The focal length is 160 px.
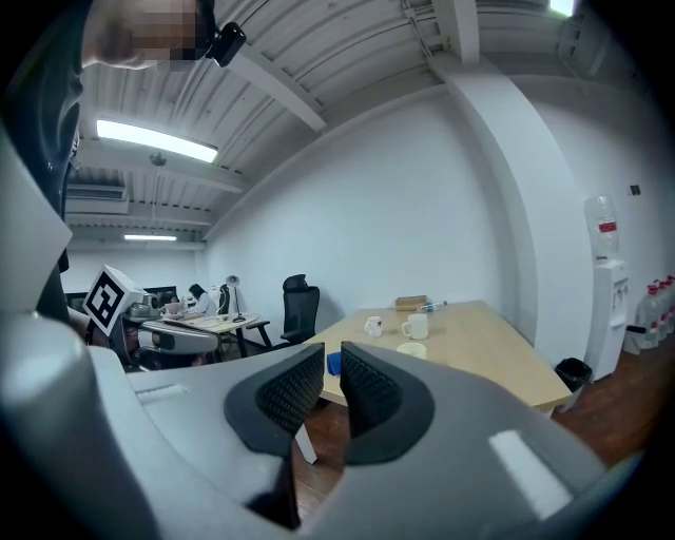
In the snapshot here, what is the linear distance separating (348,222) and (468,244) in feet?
3.21

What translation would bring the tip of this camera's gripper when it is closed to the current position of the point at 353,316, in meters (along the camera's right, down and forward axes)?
(0.144, 0.349, 1.075)

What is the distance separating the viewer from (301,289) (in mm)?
1443

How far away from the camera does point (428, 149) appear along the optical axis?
39.05 inches

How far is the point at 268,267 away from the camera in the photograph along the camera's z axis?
6.678ft

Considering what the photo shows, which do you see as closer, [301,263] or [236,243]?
[301,263]

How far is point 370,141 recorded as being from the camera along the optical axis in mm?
1237

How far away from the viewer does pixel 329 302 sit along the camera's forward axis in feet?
5.08

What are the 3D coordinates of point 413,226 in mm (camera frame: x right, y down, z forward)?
(591, -292, 1116)

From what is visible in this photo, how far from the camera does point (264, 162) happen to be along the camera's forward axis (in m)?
1.91

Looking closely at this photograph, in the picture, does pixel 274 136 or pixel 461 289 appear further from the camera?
pixel 274 136

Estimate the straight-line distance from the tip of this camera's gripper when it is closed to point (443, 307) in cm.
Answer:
114.5

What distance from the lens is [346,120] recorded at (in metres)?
1.23

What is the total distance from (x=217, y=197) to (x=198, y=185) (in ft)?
1.79

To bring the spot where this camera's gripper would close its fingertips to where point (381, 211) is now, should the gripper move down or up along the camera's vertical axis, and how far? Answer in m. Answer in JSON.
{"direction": "up", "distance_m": 0.492}

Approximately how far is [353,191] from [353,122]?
0.73 m

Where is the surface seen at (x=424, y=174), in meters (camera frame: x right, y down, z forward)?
(0.683, -0.697, 1.038)

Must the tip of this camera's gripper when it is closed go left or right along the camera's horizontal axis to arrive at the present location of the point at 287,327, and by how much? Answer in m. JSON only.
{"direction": "left", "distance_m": 0.475}

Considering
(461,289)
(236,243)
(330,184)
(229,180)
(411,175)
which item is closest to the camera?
(461,289)

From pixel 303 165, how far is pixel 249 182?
1.06 m

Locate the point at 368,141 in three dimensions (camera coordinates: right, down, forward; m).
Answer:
(0.303, -1.143, 1.245)

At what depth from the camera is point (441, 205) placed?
997 millimetres

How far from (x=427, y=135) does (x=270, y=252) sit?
2111mm

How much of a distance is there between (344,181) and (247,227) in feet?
5.79

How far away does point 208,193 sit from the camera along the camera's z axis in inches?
94.02

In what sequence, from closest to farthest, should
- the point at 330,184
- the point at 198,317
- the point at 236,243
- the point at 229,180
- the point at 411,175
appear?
the point at 411,175, the point at 330,184, the point at 198,317, the point at 229,180, the point at 236,243

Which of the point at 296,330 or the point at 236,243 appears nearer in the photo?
the point at 296,330
